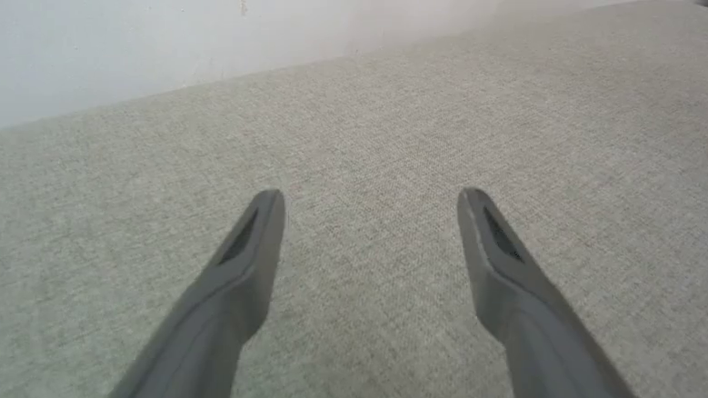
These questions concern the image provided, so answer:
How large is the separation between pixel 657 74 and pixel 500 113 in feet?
0.428

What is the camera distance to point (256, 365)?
0.123 metres

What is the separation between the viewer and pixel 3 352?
0.129 meters

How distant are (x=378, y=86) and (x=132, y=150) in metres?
0.124

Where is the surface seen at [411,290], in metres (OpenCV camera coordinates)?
(0.017, 0.027, 0.138)

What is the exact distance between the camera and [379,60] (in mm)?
278

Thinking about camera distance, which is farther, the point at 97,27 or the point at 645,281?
the point at 97,27

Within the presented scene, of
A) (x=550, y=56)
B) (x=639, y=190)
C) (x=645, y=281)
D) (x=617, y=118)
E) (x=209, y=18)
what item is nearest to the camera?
(x=645, y=281)

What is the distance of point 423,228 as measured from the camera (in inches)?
6.09

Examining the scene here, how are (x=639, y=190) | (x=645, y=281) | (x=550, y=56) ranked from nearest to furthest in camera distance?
(x=645, y=281)
(x=639, y=190)
(x=550, y=56)

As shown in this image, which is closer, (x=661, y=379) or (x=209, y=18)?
(x=661, y=379)

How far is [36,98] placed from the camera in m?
0.332

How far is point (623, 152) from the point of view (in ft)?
0.628

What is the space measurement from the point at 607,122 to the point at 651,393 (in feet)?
0.456

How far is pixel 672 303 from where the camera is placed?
135mm

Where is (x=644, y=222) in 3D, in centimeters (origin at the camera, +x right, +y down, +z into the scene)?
(10.6, 0.9, 16.0)

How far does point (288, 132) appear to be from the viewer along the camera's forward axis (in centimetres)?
20.5

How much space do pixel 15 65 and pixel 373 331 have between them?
32.7 centimetres

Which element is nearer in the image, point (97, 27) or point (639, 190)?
point (639, 190)

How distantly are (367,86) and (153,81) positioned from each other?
215 millimetres

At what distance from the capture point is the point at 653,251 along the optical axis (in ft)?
0.492

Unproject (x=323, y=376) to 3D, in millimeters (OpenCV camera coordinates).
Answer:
(-8, 44, 121)

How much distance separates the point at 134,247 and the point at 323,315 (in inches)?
2.70
